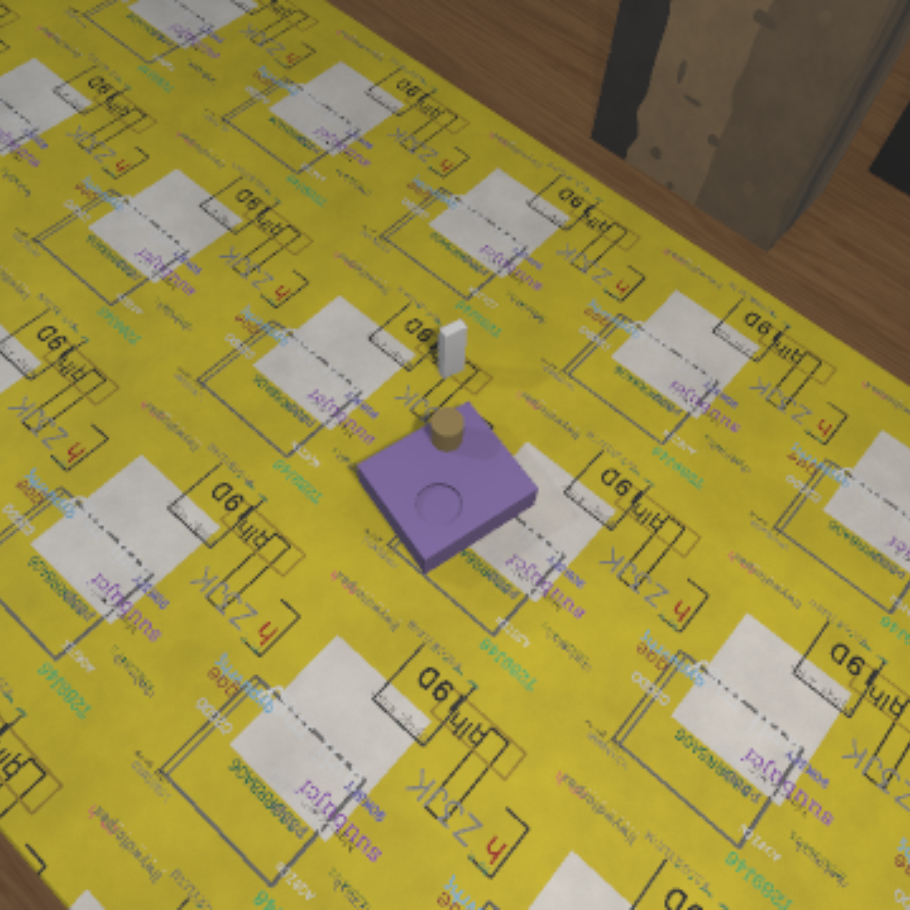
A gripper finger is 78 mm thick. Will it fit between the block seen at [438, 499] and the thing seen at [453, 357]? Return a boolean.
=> false
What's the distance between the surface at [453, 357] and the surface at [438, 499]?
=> 116 mm
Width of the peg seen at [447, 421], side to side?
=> 23 mm
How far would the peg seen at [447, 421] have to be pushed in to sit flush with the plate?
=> 23 mm
